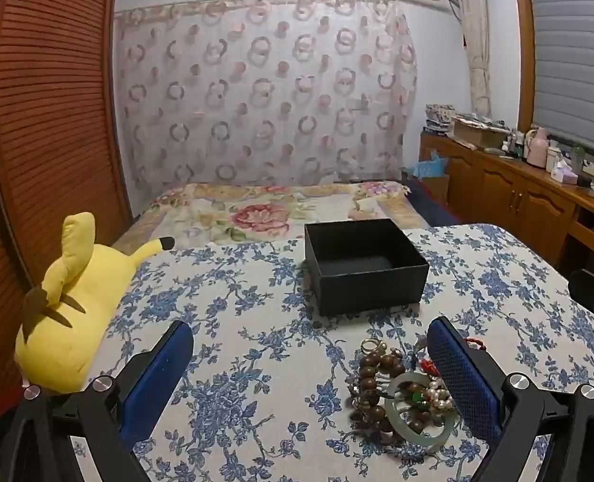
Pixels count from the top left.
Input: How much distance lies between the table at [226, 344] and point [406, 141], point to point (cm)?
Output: 235.6
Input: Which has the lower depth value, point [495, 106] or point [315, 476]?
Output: point [315, 476]
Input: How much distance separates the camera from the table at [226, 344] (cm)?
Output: 28.9
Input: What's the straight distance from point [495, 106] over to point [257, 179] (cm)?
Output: 197.9
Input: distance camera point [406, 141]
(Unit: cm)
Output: 220.7
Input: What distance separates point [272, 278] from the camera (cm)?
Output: 39.1
